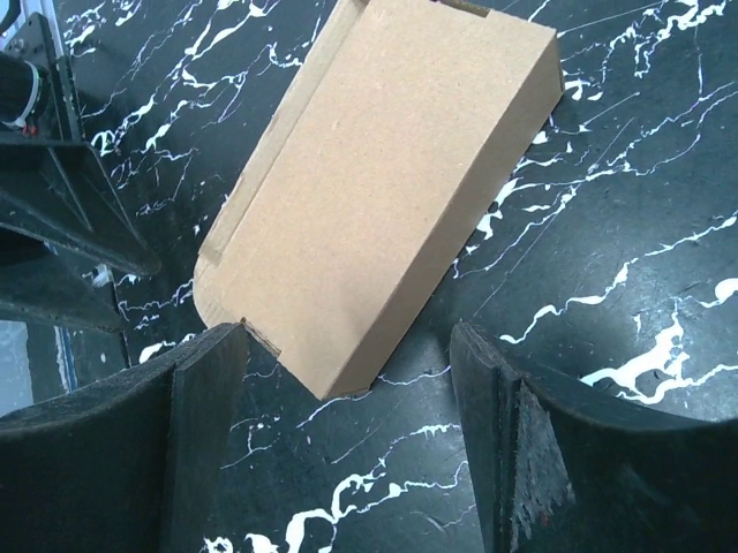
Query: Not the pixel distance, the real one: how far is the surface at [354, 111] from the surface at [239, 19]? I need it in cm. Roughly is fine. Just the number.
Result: 19
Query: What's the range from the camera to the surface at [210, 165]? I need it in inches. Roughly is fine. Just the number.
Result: 13
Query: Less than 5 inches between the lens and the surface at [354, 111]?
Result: no
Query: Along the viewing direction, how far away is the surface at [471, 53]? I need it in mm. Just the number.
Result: 189
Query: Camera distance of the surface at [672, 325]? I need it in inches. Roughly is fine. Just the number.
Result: 7
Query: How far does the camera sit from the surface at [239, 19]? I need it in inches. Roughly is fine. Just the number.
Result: 13
